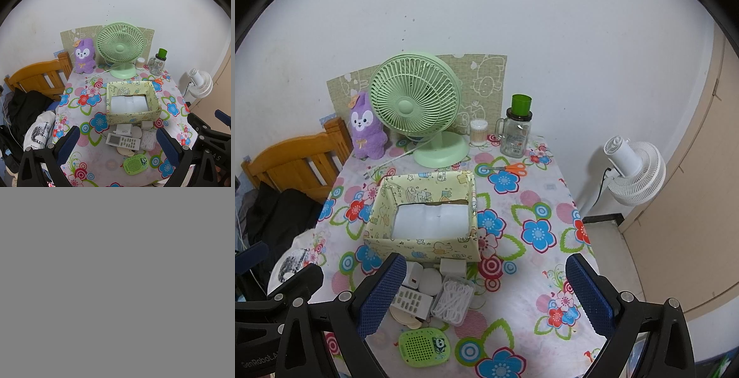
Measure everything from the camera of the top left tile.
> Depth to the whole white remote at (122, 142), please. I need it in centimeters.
~29.5 cm
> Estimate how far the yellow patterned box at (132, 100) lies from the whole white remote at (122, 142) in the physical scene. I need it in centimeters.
~20.8 cm
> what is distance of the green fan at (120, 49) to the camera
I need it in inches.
~14.2 in
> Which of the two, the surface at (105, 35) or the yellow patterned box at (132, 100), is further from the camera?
the yellow patterned box at (132, 100)
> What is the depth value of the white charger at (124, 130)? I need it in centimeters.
~31.6 cm
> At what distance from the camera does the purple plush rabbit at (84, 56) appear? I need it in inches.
~19.7 in
